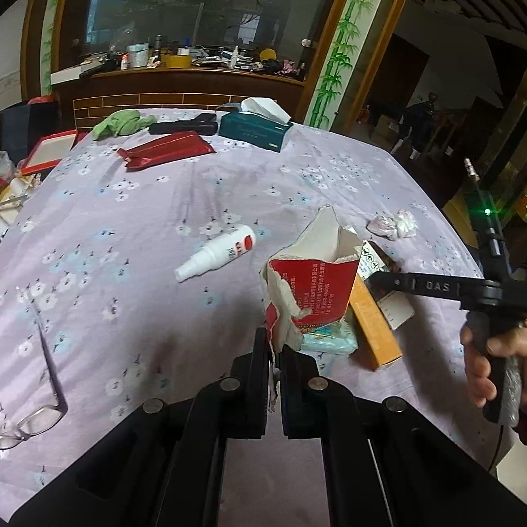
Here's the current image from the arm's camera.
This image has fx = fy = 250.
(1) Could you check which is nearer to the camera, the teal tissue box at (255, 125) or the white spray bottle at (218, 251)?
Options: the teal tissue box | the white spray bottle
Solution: the white spray bottle
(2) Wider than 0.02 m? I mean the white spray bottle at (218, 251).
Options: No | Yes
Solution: Yes
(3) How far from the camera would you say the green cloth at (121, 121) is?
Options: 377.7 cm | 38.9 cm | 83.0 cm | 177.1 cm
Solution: 38.9 cm
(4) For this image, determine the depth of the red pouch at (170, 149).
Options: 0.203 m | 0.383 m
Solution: 0.383 m
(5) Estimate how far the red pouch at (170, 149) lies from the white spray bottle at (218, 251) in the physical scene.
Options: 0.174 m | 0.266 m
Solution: 0.266 m
